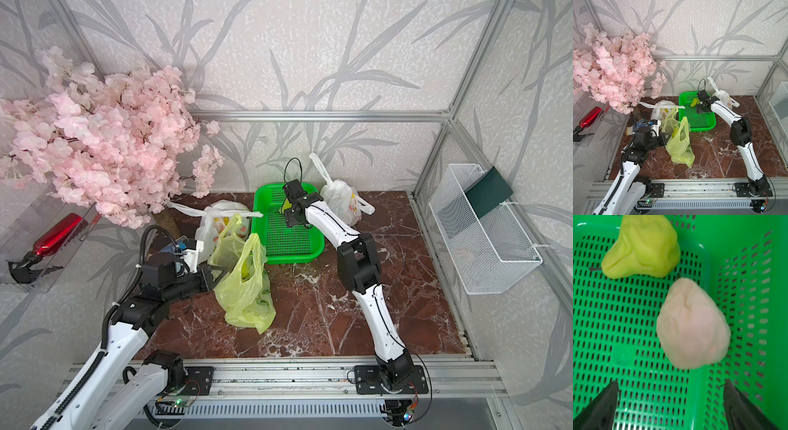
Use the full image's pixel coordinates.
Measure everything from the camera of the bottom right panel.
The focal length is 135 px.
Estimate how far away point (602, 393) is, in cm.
7.9
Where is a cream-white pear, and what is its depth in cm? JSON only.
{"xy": [691, 323], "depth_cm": 11.5}
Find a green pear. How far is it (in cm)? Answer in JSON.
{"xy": [644, 242], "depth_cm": 12.6}
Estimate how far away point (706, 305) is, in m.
0.117
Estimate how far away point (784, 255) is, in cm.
9.2
